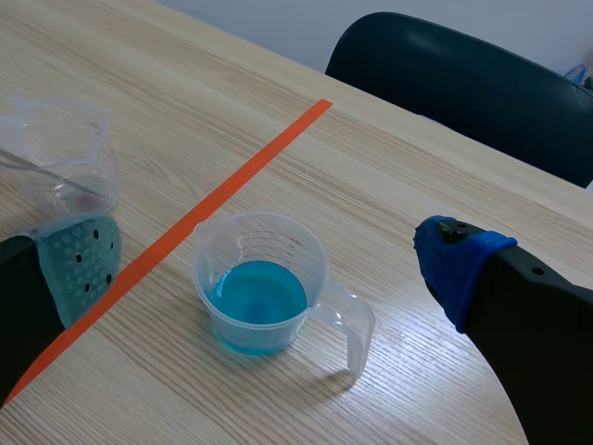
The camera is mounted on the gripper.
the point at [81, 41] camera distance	552 millimeters
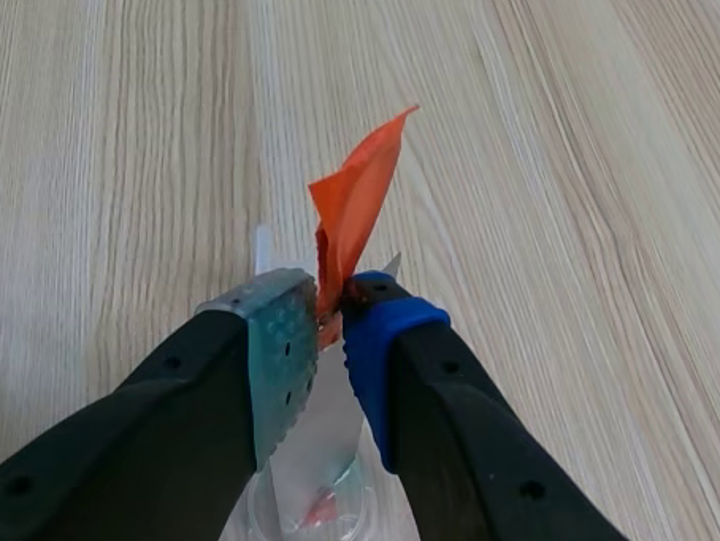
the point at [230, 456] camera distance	95 millimeters
